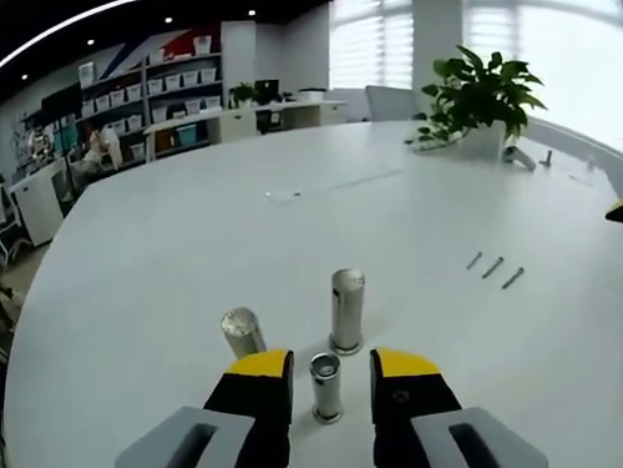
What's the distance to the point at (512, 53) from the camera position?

55.8 in.

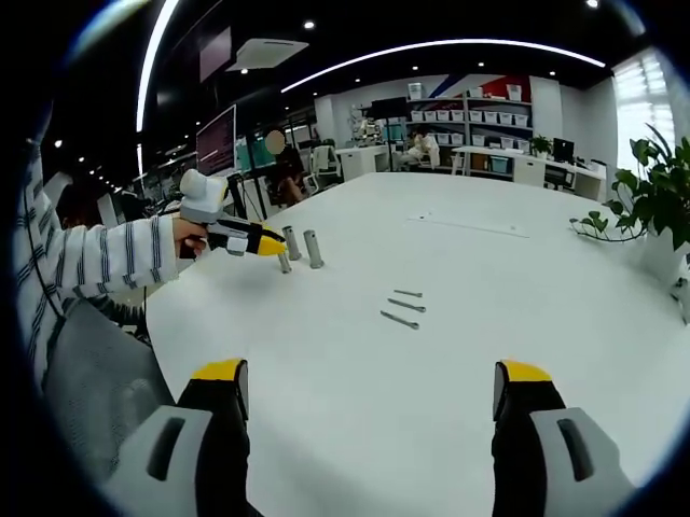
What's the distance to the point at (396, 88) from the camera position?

168.4 in.

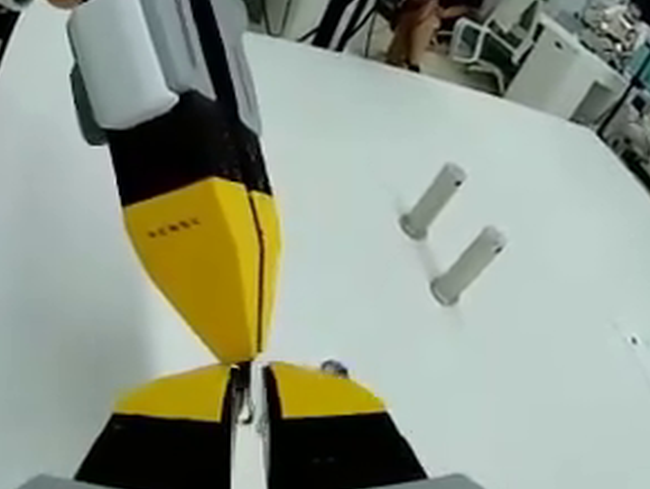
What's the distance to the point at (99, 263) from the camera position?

9.3 in.

